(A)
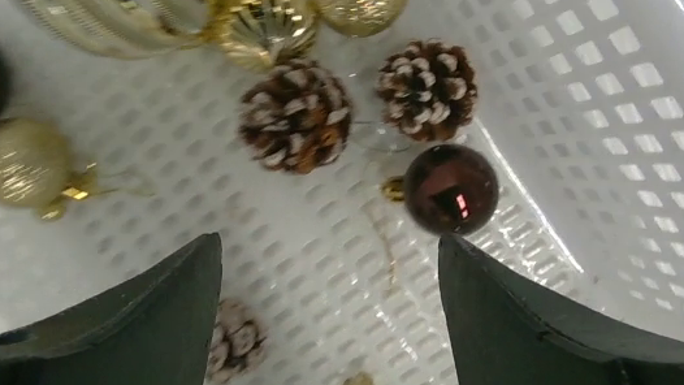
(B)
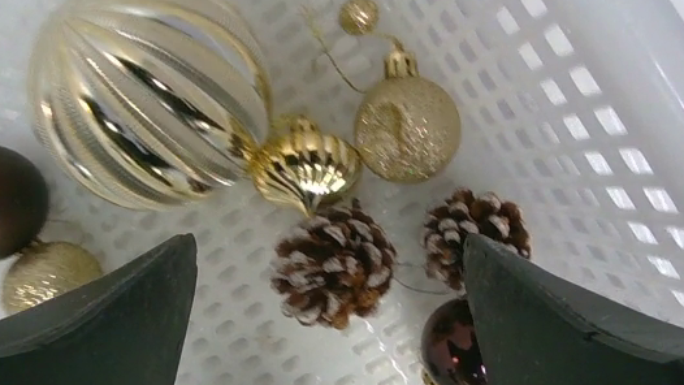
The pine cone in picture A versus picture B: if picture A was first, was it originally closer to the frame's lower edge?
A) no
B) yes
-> A
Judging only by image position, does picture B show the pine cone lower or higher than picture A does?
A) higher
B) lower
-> B
